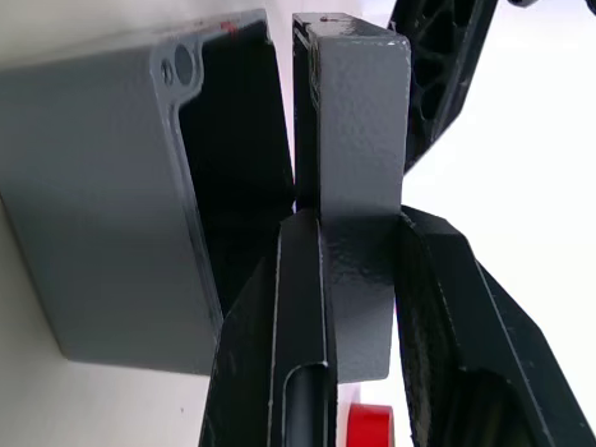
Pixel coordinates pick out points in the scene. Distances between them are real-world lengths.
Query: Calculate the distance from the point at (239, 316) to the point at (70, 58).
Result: 5.6 centimetres
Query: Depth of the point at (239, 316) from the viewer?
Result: 7.1 centimetres
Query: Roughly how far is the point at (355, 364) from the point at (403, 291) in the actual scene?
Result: 2.5 centimetres
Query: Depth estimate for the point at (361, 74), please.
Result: 8.2 centimetres
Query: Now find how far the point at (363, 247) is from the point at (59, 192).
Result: 5.9 centimetres
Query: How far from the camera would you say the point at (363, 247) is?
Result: 9.2 centimetres
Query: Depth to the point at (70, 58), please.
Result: 8.7 centimetres
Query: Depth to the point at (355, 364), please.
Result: 10.3 centimetres
